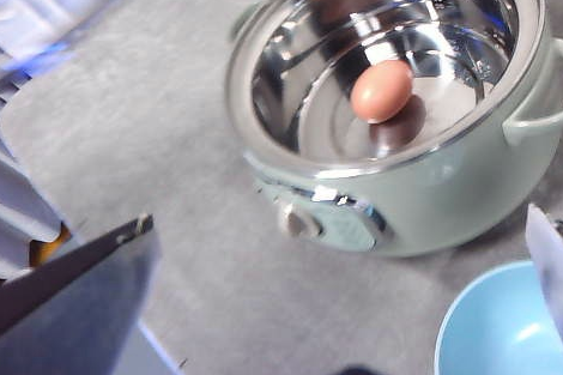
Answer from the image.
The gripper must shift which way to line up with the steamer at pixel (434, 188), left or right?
right

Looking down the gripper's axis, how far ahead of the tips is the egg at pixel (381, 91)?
~280 mm

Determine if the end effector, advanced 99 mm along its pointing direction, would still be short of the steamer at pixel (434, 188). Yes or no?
yes

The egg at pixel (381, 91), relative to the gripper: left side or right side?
right

